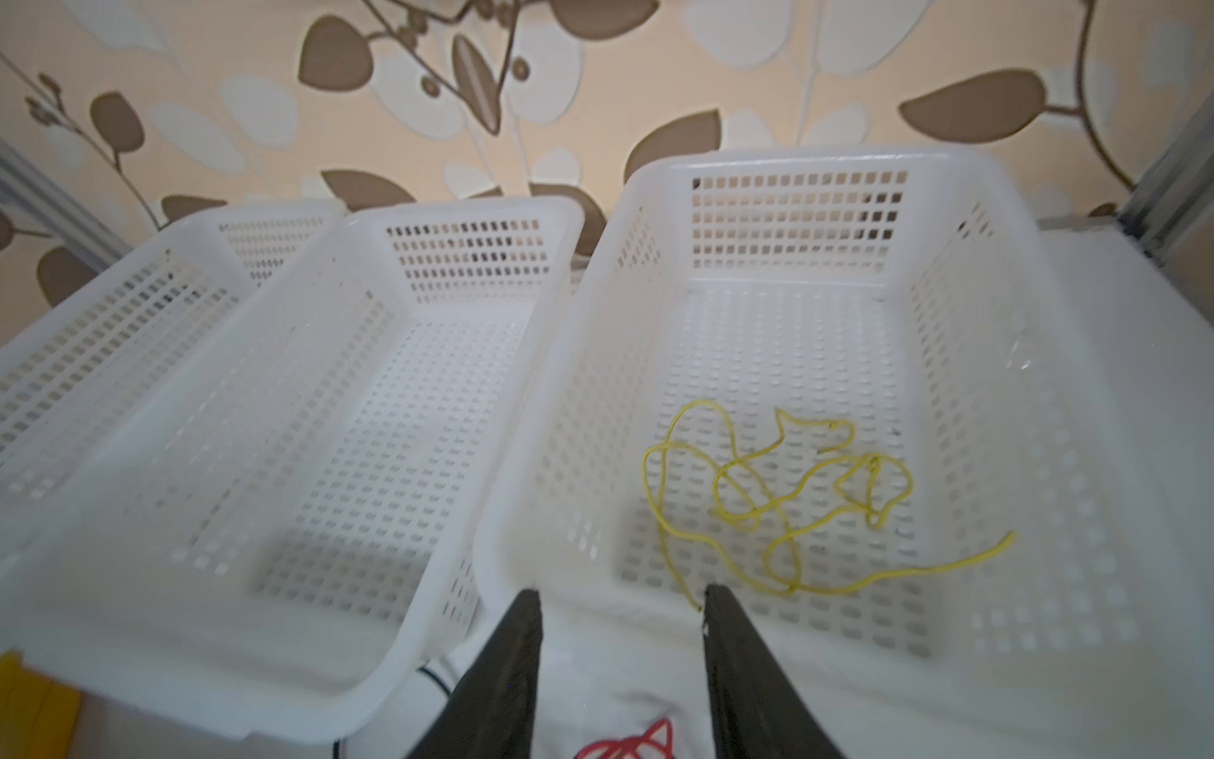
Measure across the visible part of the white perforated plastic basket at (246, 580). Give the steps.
Physical size ≈ 37.2 cm
Opposite edges: (200, 727), (360, 212)
Size in the image = √((360 - 200)² + (727 - 212)²) = 539 px
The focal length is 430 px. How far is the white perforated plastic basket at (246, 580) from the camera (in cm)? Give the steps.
Depth = focal length · physical size / size in the image = 430 · 37.2 / 539 = 29.7 cm
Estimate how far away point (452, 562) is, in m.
0.191
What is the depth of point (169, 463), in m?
0.286
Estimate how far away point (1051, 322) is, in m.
0.208
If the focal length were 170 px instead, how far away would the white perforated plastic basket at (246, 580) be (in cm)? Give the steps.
Depth = focal length · physical size / size in the image = 170 · 37.2 / 539 = 11.7 cm
